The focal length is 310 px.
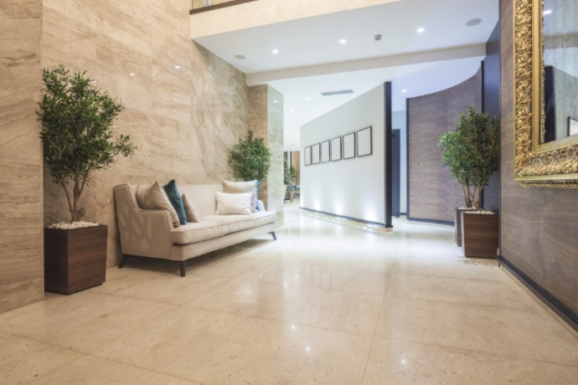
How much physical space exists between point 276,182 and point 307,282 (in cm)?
415

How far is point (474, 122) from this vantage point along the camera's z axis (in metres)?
4.21

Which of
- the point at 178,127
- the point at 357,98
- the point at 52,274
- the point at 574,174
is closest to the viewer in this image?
the point at 574,174

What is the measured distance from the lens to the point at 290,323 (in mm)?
2102

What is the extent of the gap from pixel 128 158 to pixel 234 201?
61.9 inches

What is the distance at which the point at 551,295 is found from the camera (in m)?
2.29

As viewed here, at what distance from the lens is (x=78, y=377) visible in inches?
59.4

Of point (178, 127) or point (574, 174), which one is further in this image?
point (178, 127)

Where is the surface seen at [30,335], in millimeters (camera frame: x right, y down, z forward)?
(-1631, 901, 1943)

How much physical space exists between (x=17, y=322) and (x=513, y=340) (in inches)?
127

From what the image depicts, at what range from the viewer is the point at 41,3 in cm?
242

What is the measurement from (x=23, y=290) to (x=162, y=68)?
125 inches

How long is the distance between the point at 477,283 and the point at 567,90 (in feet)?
6.00

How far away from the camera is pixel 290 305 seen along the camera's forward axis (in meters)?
2.43

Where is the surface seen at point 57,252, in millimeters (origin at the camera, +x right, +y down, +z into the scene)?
(-2010, 520, 2672)

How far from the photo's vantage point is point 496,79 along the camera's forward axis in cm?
423

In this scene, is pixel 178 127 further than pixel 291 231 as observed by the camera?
No

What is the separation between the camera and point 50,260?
2711 millimetres

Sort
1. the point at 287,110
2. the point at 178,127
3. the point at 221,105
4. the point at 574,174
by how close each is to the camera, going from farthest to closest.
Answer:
the point at 287,110, the point at 221,105, the point at 178,127, the point at 574,174

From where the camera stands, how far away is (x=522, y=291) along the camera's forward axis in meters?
2.74

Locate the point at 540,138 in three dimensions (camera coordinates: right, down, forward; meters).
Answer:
(2.02, -0.43, 2.47)

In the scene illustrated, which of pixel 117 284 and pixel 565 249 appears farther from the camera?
pixel 117 284

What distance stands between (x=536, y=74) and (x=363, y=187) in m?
4.85
